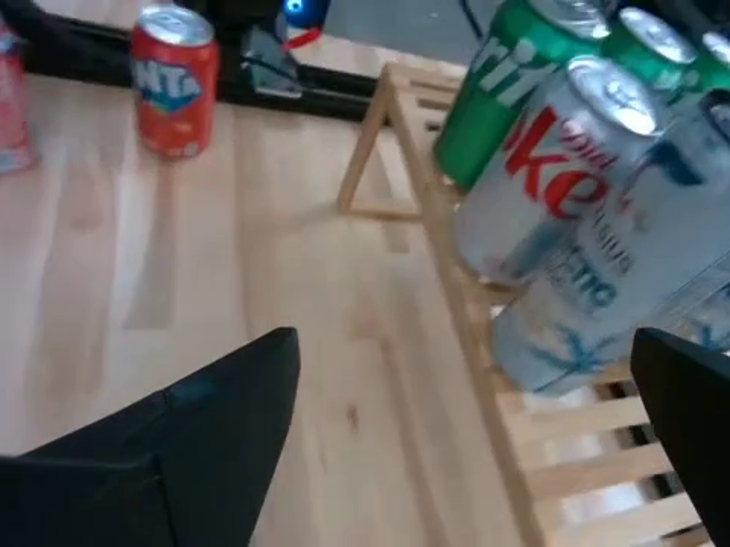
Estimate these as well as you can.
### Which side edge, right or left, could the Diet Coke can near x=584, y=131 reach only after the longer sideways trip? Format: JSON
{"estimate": "left"}

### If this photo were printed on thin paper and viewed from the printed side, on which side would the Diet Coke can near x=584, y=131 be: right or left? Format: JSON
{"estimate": "right"}

